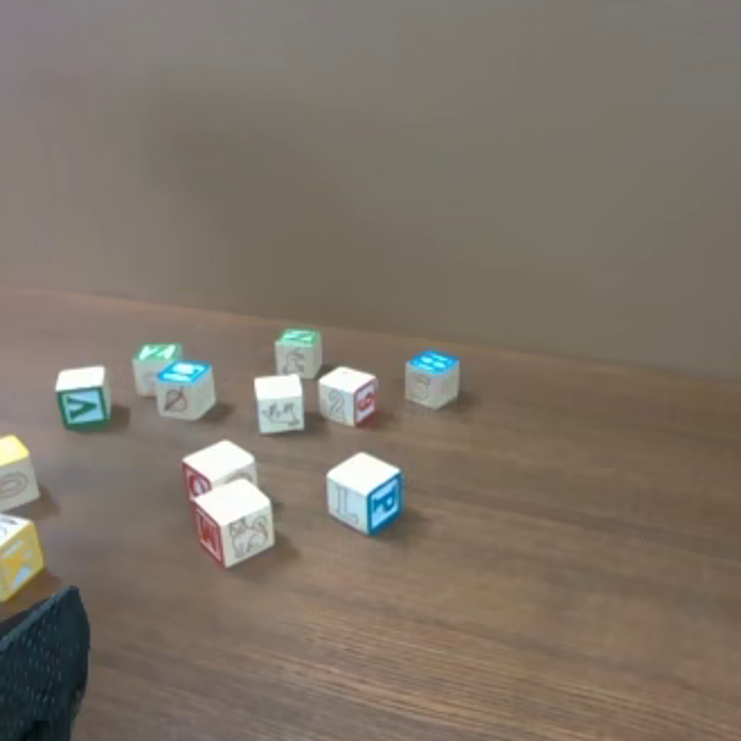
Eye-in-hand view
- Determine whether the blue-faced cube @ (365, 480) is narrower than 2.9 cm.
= no
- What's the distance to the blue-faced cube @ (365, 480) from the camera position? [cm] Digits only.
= 39.9
